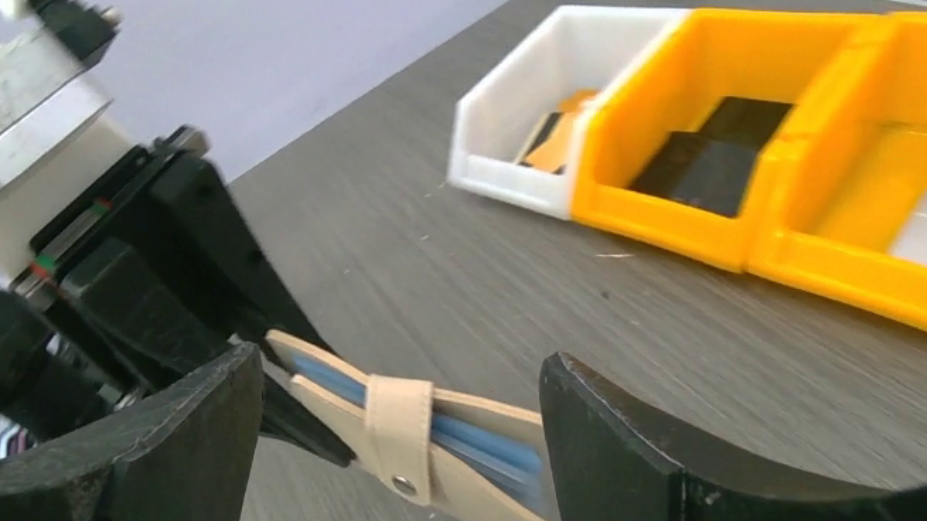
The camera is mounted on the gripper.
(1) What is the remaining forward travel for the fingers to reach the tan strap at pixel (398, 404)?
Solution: 16 mm.
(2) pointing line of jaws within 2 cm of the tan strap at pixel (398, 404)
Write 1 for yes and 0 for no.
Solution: 0
